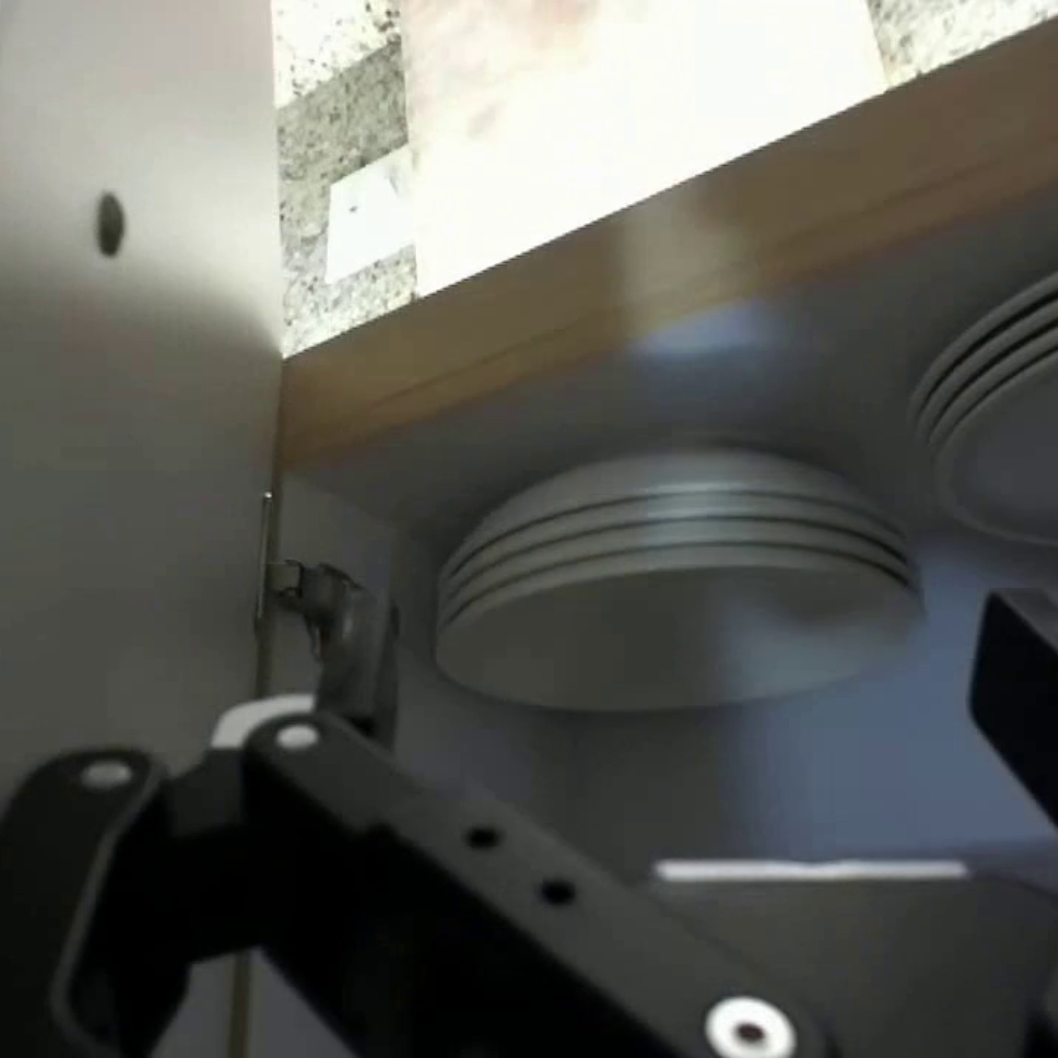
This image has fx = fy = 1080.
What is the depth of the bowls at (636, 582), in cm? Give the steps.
True size ≈ 21.6 cm
Edges: (437, 599), (912, 560)
Size in pixels = √((912 − 437)² + (599 − 560)²) = 477 px
Depth = focal length × true size ÷ size in pixels = 1080 × 21.6 ÷ 477 = 48.9 cm
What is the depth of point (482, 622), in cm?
49.7
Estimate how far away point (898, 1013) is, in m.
0.081
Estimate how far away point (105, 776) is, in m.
0.106
